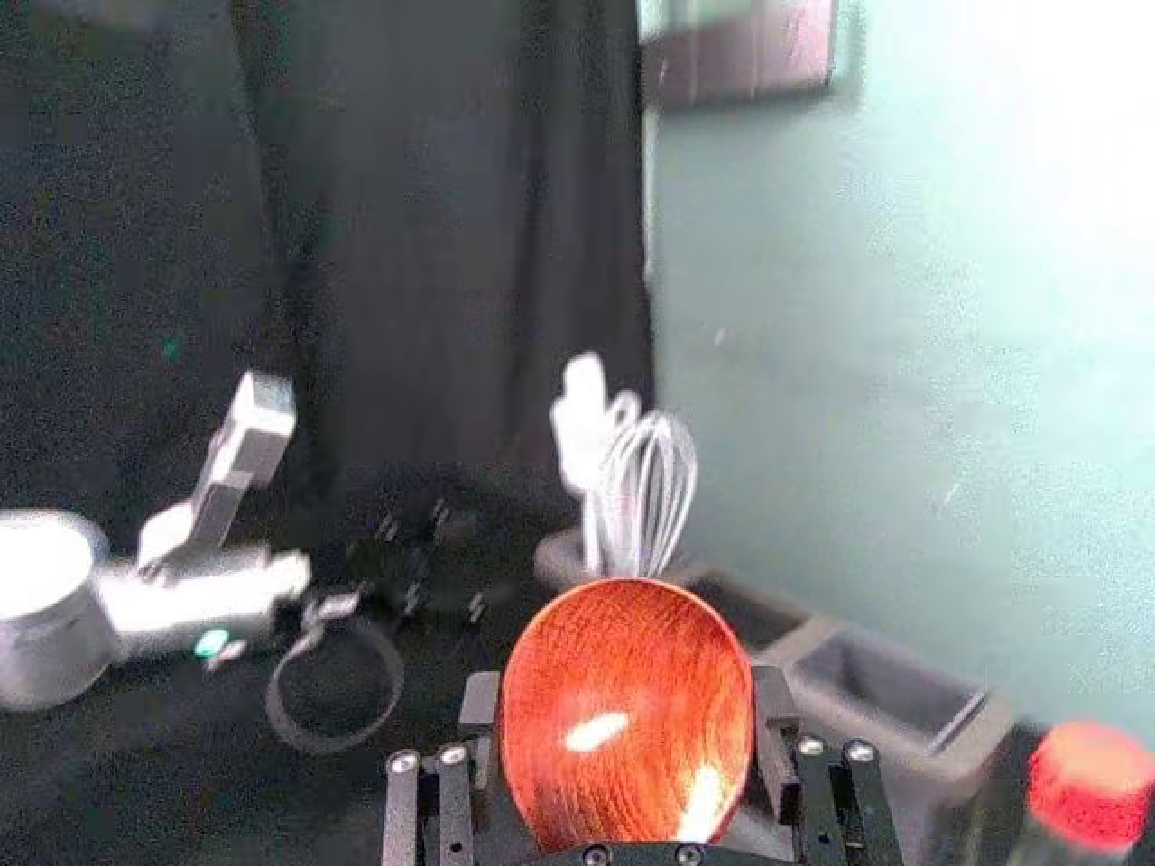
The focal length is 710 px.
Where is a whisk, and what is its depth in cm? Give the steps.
Pixel: (646, 479)
Endpoints: (598, 484), (689, 506)
Apparent size = sqrt((689 - 598)**2 + (506 - 484)**2) = 94 px
True size ~ 4.9 cm
Distance from the camera = focal length * true size / apparent size = 710 * 4.9 / 94 = 37.0 cm
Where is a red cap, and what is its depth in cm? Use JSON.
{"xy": [1092, 776], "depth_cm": 22.6}
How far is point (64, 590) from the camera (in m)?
0.361
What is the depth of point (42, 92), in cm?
63.1
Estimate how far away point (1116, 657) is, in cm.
70.9
